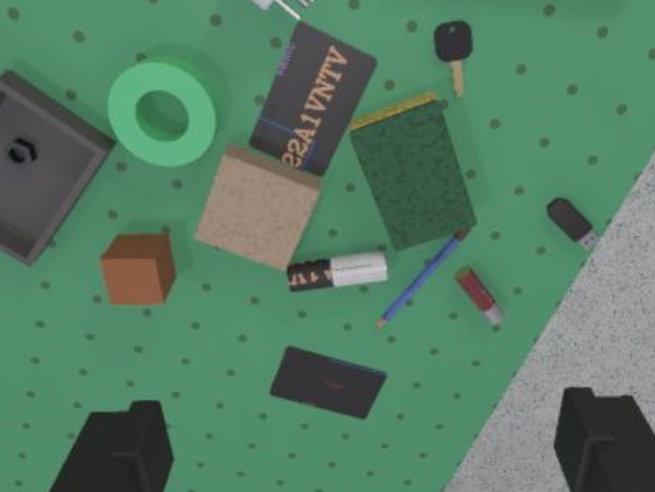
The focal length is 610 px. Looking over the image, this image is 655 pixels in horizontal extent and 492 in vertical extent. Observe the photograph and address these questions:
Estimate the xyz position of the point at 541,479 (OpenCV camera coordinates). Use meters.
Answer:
(0.677, 0.738, 1.877)

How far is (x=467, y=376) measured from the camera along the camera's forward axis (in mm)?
495

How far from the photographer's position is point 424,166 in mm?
383

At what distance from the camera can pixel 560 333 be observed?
160.8cm

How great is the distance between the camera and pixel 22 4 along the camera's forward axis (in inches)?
14.63

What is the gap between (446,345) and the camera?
48.1 cm

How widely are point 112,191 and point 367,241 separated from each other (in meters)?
0.178

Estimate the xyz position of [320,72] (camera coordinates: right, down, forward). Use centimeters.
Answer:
(-0.4, -10.7, 38.3)

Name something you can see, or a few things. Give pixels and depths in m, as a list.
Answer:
- battery [336, 271]: 0.428 m
- box [257, 207]: 0.403 m
- card [311, 99]: 0.391 m
- key [454, 48]: 0.370 m
- sponge [413, 171]: 0.385 m

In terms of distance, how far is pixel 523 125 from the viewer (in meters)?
0.394

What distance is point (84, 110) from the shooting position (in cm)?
40.0

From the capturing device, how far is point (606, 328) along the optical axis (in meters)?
1.596
